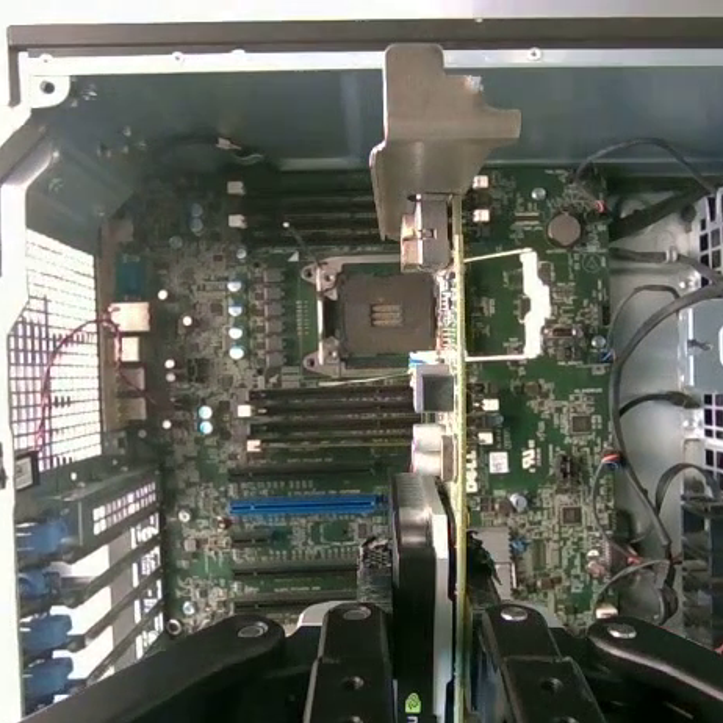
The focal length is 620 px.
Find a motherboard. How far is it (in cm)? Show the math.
Location: (294, 356)
Edge pixels: (151, 399), (604, 392)
Apparent size = √((604 − 151)² + (399 − 392)²) = 453 px
Actual size ≈ 28.2 cm
Depth = focal length × actual size ÷ apparent size = 620 × 28.2 ÷ 453 = 38.6 cm
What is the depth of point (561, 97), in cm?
28.7
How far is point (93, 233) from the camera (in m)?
0.34
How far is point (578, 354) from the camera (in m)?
0.39
